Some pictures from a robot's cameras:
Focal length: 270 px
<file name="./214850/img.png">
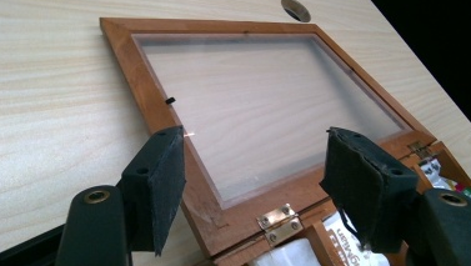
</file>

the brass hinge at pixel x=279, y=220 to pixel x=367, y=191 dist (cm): 7.8
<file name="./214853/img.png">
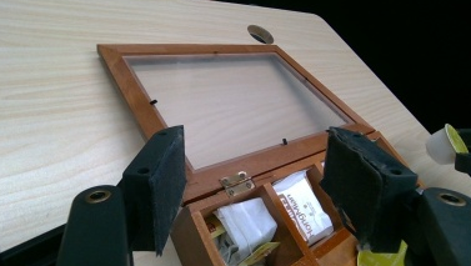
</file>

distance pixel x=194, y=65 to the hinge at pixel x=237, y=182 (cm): 18.8
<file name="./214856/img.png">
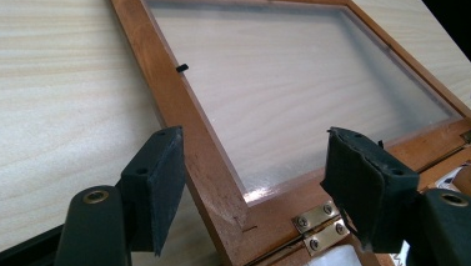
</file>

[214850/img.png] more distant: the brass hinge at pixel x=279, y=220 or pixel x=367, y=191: brass hinge at pixel x=279, y=220
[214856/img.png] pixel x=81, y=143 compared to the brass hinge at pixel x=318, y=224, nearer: brass hinge at pixel x=318, y=224
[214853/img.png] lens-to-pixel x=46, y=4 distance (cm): 28.9
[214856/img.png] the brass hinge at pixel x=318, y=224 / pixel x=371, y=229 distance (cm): 4.1
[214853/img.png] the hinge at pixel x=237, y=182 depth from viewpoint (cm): 19.6
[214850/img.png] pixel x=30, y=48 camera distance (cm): 18.7
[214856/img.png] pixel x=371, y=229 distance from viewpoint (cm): 7.3
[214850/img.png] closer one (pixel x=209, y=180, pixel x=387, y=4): pixel x=209, y=180
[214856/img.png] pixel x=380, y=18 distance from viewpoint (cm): 35.9
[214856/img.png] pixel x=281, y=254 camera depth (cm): 10.0
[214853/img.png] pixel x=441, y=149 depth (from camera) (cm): 34.6
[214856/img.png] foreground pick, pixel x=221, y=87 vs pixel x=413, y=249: pixel x=413, y=249
